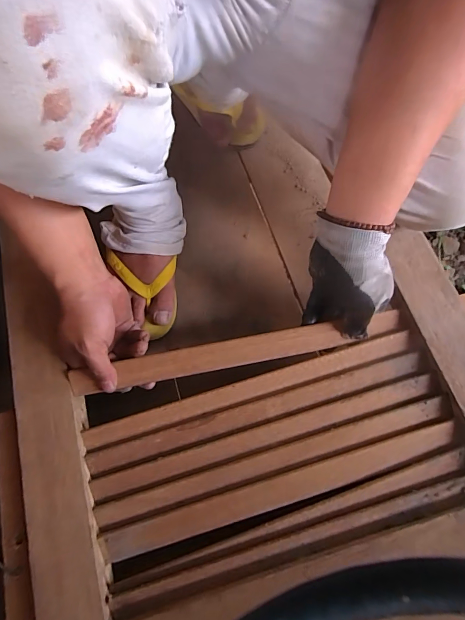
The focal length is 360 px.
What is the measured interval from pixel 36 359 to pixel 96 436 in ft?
0.361

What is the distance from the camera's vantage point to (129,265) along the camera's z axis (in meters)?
0.474

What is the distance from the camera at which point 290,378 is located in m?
0.398

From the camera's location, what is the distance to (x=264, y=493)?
1.178 ft

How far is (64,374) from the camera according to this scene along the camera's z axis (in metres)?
0.399

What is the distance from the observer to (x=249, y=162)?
591mm

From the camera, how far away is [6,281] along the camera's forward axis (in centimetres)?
43.2

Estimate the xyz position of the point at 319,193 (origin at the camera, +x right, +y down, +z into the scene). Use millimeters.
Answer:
(135, -181, 559)

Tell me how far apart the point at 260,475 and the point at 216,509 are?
0.177 ft

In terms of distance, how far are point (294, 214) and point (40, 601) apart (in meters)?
0.545

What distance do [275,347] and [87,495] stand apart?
24.8 cm

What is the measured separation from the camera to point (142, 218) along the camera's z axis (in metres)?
0.454

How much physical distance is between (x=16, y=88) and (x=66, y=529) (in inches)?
14.58

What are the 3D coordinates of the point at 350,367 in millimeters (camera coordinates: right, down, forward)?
(132, 64, 400)

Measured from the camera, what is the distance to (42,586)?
32.9 cm

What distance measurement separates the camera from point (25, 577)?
1.137 ft

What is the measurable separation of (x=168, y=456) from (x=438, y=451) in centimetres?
27.7

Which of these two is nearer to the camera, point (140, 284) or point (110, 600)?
point (110, 600)

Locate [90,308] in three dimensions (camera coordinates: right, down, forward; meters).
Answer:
(-0.142, -0.001, 0.361)

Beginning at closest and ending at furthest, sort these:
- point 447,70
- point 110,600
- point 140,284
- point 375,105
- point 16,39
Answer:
point 16,39, point 447,70, point 375,105, point 110,600, point 140,284

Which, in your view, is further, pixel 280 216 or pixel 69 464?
pixel 280 216

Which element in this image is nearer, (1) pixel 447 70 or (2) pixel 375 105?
(1) pixel 447 70

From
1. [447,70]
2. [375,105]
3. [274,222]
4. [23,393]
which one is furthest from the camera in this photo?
[274,222]
